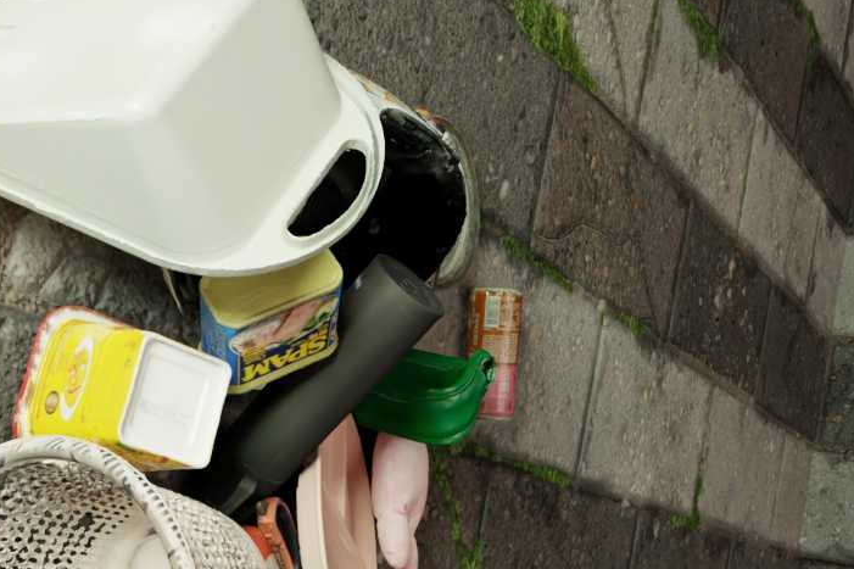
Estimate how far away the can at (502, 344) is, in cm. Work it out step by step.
Edge pixels: (496, 288), (487, 417)
True size across the view ≈ 14.6 cm
Apparent size = sqrt((496 - 487)^2 + (417 - 288)^2) = 129 px
Focal length ≈ 1120 px
Distance from the camera = focal length * true size / apparent size = 1120 * 14.6 / 129 = 126.8 cm
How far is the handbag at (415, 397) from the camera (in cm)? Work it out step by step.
Edge pixels: (354, 409), (480, 408)
True size across the view ≈ 12.1 cm
Apparent size = sqrt((480 - 354)^2 + (409 - 408)^2) = 126 px
Distance from the camera = focal length * true size / apparent size = 1120 * 12.1 / 126 = 107.6 cm
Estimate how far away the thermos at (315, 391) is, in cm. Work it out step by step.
Edge pixels: (417, 276), (210, 505)
True size across the view ≈ 24.2 cm
Apparent size = sqrt((417 - 210)^2 + (505 - 276)^2) = 309 px
Distance from the camera = focal length * true size / apparent size = 1120 * 24.2 / 309 = 87.7 cm
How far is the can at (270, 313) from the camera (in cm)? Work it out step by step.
Edge pixels: (200, 321), (337, 321)
True size across the view ≈ 9.7 cm
Apparent size = 337 - 200 = 137 px
Distance from the camera = focal length * true size / apparent size = 1120 * 9.7 / 137 = 79.3 cm
